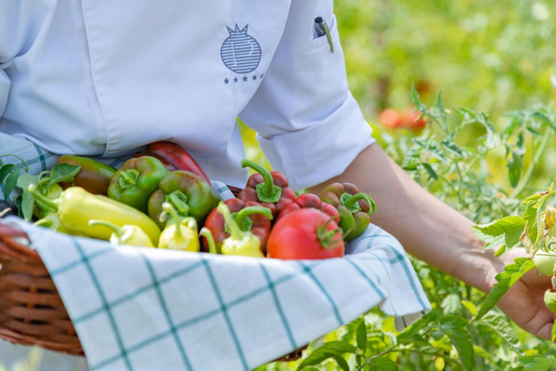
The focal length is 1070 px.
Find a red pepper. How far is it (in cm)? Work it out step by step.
Pixel: (243, 219)
Edge pixels: (205, 227), (272, 216)
Apparent size = √((272 − 205)² + (227 − 216)²) = 68 px
Actual size ≈ 6.8 cm
Distance = focal length × actual size ÷ apparent size = 1070 × 6.8 ÷ 68 = 107.0 cm
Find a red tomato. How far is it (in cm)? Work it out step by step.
Pixel: (305, 236)
Edge pixels: (268, 237), (341, 235)
Apparent size = √((341 − 268)² + (237 − 235)²) = 73 px
Actual size ≈ 7.1 cm
Distance = focal length × actual size ÷ apparent size = 1070 × 7.1 ÷ 73 = 104.1 cm
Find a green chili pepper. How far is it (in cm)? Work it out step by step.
Pixel: (90, 209)
Edge pixels: (29, 191), (160, 231)
Apparent size = √((160 − 29)² + (231 − 191)²) = 137 px
Actual size ≈ 13.7 cm
Distance = focal length × actual size ÷ apparent size = 1070 × 13.7 ÷ 137 = 107.0 cm
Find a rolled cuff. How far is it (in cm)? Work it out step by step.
Pixel: (320, 146)
Edge pixels: (274, 168), (368, 123)
Apparent size = √((368 − 274)² + (168 − 123)²) = 104 px
Actual size ≈ 14.3 cm
Distance = focal length × actual size ÷ apparent size = 1070 × 14.3 ÷ 104 = 147.1 cm
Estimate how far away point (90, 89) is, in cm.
119.9
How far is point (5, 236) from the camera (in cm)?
97.0
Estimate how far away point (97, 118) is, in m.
1.197
